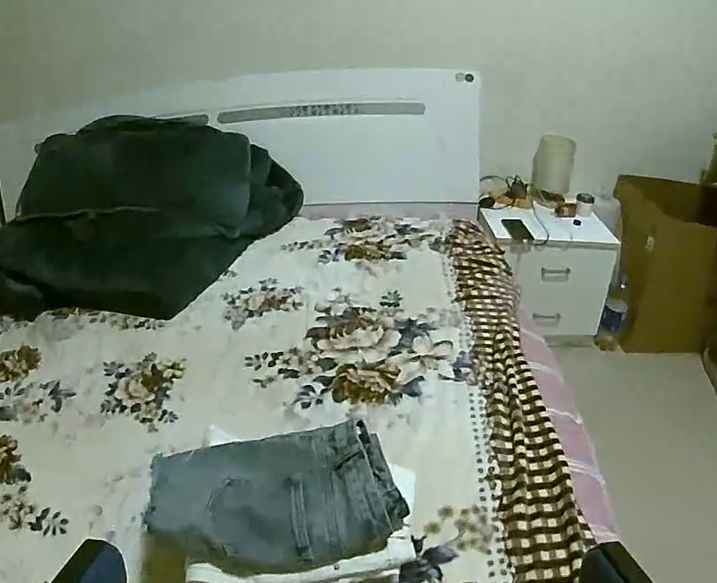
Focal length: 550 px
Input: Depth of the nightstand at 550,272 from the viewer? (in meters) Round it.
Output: 1.9 m
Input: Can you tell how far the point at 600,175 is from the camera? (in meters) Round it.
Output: 2.1 m
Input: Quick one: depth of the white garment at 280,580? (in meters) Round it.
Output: 0.7 m
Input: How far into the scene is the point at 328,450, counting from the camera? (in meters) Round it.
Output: 0.8 m
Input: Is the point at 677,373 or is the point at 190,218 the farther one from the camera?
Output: the point at 677,373
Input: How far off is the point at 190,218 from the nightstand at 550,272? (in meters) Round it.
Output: 1.2 m
